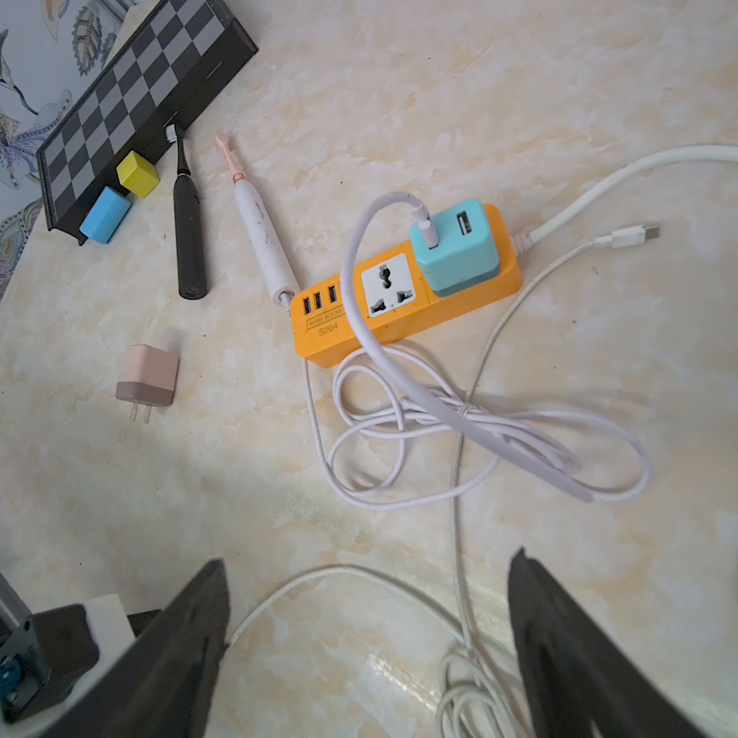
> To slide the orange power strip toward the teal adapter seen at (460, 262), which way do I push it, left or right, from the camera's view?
right
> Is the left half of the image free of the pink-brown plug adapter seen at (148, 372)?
no
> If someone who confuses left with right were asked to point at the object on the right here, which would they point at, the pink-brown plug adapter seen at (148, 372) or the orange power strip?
the pink-brown plug adapter
